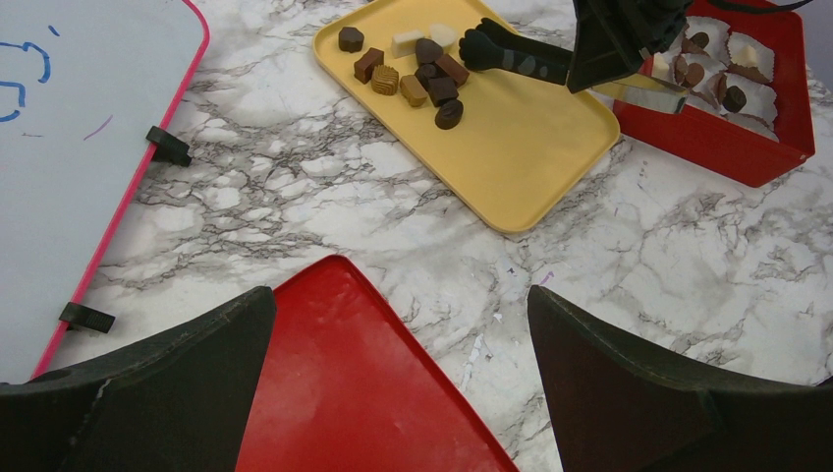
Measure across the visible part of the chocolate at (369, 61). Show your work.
Actual size ≈ 3.6 cm
Edges: (357, 78), (378, 50)
Size in pixels = √((378 − 357)² + (78 − 50)²) = 35 px
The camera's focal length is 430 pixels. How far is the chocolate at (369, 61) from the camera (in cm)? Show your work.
Depth = focal length × actual size / size in pixels = 430 × 3.6 / 35 = 44.2 cm
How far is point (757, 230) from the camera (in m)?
0.48
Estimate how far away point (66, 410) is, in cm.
6.1
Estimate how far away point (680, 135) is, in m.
0.47
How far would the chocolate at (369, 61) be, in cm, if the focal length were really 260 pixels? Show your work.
Depth = focal length × actual size / size in pixels = 260 × 3.6 / 35 = 26.7 cm
